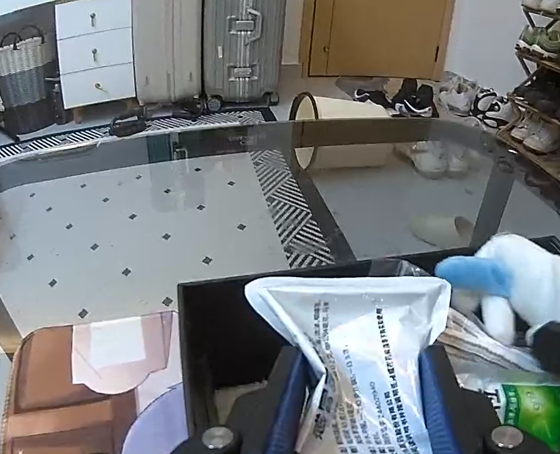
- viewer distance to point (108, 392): 19 centimeters
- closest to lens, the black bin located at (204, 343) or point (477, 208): The black bin located at (204, 343)
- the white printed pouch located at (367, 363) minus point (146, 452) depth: -4 centimeters
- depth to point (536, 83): 150 centimeters
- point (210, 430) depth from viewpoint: 8 centimeters
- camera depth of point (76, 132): 164 centimeters
